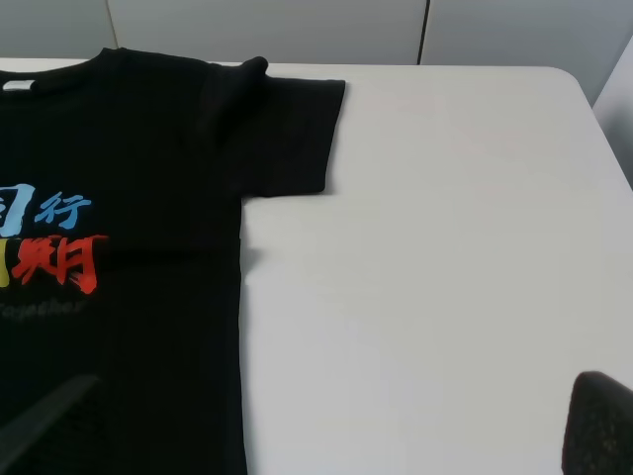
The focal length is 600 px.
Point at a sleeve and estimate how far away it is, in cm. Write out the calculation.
Position in the image: (269, 128)
Opposite edges: (201, 116), (332, 143)
Span in the image = √((332 - 201)² + (143 - 116)²) = 134 px
True span ≈ 13.0 cm
Depth = focal length · true span / span in the image = 600 · 13.0 / 134 = 58.2 cm
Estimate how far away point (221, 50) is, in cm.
75.7
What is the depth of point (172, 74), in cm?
64.4
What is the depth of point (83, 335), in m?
0.426
